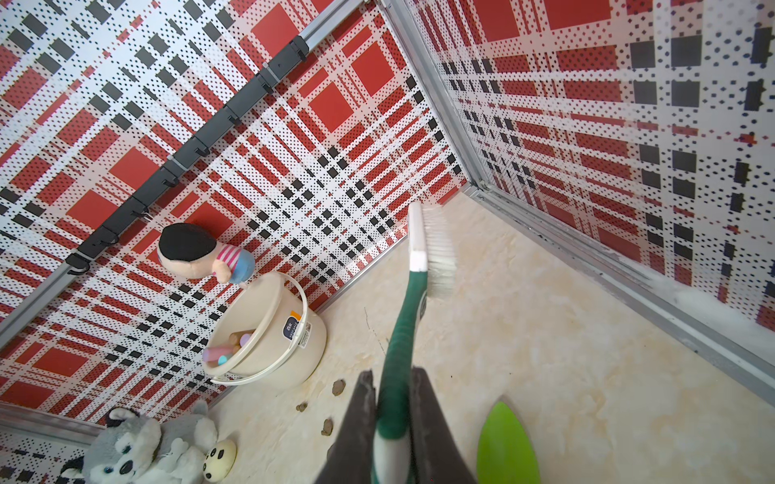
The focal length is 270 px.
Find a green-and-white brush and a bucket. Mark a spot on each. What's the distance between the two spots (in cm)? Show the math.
Green-and-white brush: pixel (432, 254), depth ≈ 15.9 cm
Bucket: pixel (278, 358), depth ≈ 52.7 cm
Difference in the image plane ≈ 32.0 cm
Depth difference = 52.7 − 15.9 = 36.8 cm
Distance = √(difference in the image plane² + depth difference²) = √(32.0² + 36.8²) = 48.8 cm
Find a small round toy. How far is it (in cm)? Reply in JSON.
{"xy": [219, 461], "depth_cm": 57.3}
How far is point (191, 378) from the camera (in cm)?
78.1
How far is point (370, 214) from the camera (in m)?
0.736
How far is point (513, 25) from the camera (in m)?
0.325
